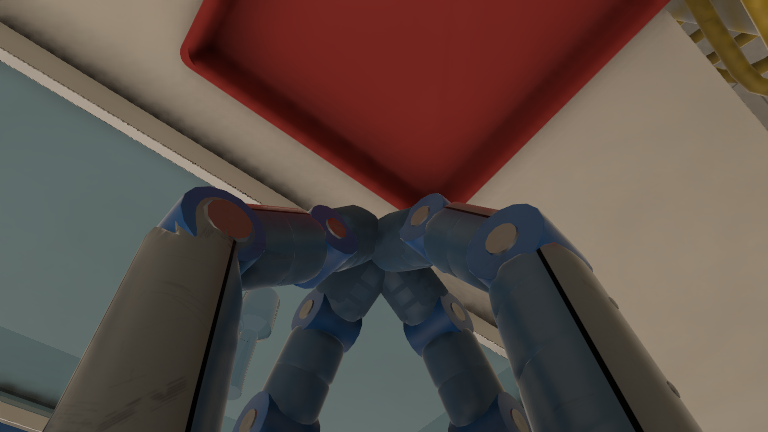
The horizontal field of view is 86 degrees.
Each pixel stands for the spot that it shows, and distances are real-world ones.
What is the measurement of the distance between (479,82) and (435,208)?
1.030 feet

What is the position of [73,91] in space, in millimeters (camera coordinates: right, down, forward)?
(-265, -106, 350)

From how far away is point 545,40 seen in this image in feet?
1.200

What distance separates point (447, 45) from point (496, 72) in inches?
2.08

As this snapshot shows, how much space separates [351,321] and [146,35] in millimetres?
369

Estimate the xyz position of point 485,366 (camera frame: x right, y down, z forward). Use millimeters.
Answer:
(29, 43, 117)

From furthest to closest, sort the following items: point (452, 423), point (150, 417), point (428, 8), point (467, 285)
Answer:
point (467, 285), point (428, 8), point (452, 423), point (150, 417)

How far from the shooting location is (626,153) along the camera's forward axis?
1.400 feet

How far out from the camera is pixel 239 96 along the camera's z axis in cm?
34.5

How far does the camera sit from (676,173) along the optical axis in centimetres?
43.9

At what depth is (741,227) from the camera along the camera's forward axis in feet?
1.559

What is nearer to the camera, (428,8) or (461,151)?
(428,8)

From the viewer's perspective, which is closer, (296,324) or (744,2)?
(296,324)

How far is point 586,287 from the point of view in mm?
61

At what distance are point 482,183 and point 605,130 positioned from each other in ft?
0.471

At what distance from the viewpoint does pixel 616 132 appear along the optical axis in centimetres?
41.5

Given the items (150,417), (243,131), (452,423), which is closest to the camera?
(150,417)

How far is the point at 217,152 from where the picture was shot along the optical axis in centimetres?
42.5

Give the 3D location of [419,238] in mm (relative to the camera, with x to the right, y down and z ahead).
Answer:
(9, 6, 104)

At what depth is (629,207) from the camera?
46.1 centimetres

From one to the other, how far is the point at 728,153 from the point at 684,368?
1.151 ft

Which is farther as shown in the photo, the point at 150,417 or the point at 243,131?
the point at 243,131

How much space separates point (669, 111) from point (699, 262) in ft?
0.706
